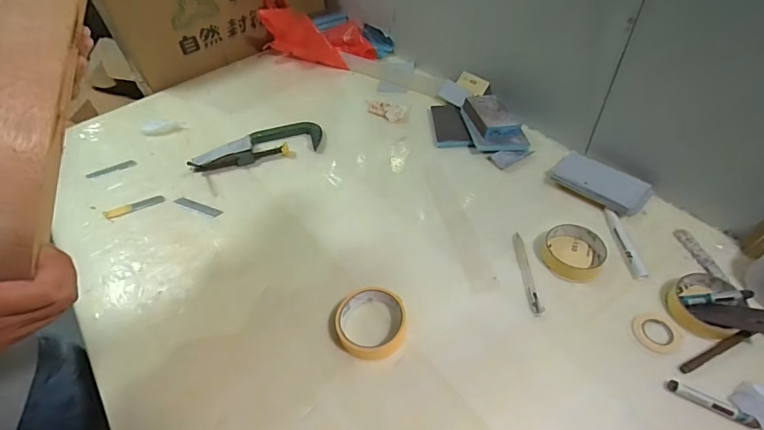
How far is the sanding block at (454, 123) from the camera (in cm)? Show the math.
Opposite edges: (449, 104), (449, 147)
Actual size parallel to the image plane ~ 8.4 cm
Size in the image = 147 - 104 = 43 px
Focal length ~ 420 px
Depth = focal length * actual size / size in the image = 420 * 8.4 / 43 = 82.0 cm
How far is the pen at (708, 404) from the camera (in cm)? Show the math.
Opposite edges: (665, 381), (763, 427)
Actual size parallel to the image plane ~ 11.7 cm
Size in the image = sqrt((763 - 665)**2 + (427 - 381)**2) = 108 px
Depth = focal length * actual size / size in the image = 420 * 11.7 / 108 = 45.5 cm
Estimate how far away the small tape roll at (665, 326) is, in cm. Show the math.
Opposite edges: (632, 320), (681, 344)
Actual size parallel to the image plane ~ 6.7 cm
Size in the image = sqrt((681 - 632)**2 + (344 - 320)**2) = 55 px
Depth = focal length * actual size / size in the image = 420 * 6.7 / 55 = 51.2 cm
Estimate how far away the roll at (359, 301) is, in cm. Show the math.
Opposite edges: (332, 323), (406, 323)
Actual size parallel to the image plane ~ 9.5 cm
Size in the image = 406 - 332 = 74 px
Depth = focal length * actual size / size in the image = 420 * 9.5 / 74 = 53.9 cm
